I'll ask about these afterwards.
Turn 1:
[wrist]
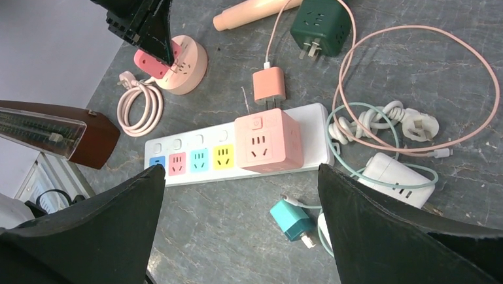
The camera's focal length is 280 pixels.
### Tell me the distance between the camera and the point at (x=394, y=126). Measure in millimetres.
333 millimetres

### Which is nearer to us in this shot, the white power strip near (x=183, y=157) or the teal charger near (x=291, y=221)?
the teal charger

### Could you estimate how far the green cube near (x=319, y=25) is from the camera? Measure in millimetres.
340 millimetres

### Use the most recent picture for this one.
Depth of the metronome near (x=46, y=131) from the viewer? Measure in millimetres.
469 millimetres

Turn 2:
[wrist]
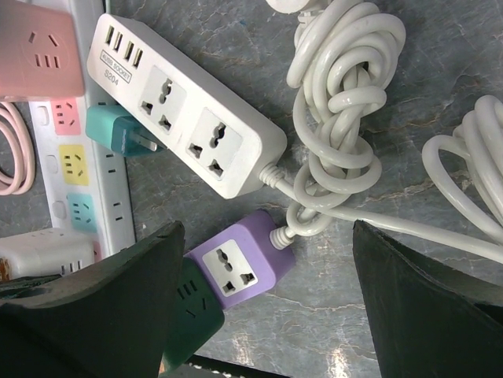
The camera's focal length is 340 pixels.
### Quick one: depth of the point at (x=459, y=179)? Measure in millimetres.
179 millimetres

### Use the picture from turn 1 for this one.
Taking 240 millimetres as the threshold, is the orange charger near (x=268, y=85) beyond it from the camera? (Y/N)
Y

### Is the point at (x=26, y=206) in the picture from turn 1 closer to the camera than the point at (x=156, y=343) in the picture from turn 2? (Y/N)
N

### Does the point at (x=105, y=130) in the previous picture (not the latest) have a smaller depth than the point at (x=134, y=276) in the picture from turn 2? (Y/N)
N

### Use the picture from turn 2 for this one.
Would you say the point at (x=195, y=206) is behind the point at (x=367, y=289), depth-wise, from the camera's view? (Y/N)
Y

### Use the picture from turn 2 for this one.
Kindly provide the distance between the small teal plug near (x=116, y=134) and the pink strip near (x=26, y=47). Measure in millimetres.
77 millimetres

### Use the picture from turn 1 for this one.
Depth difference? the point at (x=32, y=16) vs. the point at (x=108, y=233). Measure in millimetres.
439 millimetres

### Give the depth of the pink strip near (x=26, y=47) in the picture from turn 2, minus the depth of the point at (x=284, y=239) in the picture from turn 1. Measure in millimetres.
-134 millimetres

